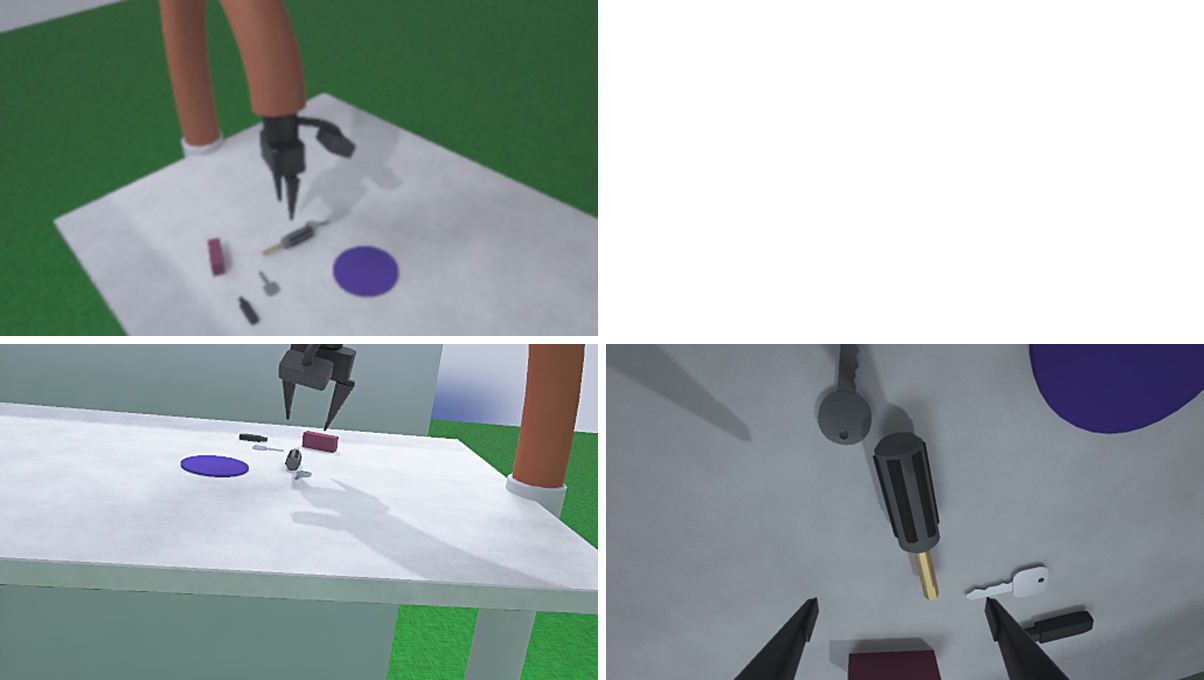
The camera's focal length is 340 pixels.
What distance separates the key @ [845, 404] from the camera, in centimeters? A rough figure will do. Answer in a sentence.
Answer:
The key @ [845, 404] sits about 14cm away.
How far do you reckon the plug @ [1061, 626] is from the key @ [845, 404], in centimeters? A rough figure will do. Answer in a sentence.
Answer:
I'd say 20cm.
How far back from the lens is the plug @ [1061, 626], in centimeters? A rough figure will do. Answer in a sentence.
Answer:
The camera is 23cm from the plug @ [1061, 626].
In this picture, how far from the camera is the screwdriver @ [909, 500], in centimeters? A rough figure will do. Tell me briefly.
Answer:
15cm.
